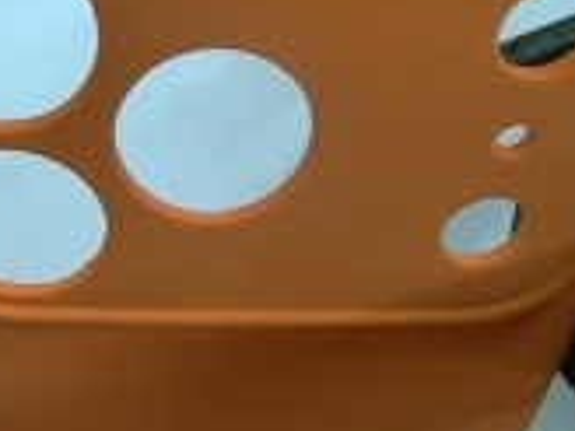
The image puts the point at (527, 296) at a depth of 3.1 inches.
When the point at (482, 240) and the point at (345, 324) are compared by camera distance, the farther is the point at (482, 240).
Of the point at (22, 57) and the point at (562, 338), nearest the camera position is the point at (562, 338).
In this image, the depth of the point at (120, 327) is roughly 2.9 inches.
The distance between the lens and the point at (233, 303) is 2.9 inches.
